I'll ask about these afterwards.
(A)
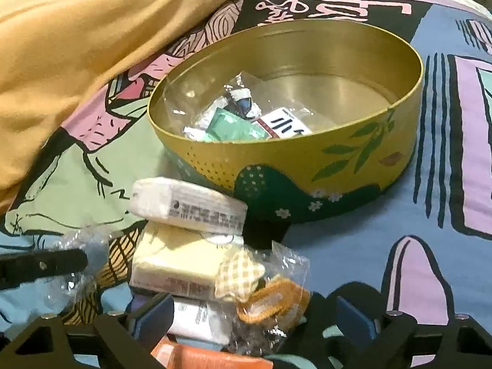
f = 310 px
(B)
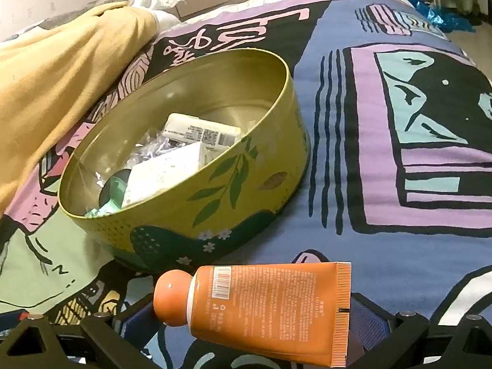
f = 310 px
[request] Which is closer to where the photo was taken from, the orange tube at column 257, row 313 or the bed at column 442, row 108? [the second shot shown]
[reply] The orange tube is the nearer one.
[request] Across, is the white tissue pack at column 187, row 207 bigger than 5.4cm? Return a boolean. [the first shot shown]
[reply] false
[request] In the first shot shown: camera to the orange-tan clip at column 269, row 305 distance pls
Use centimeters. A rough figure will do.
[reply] Approximately 17cm.
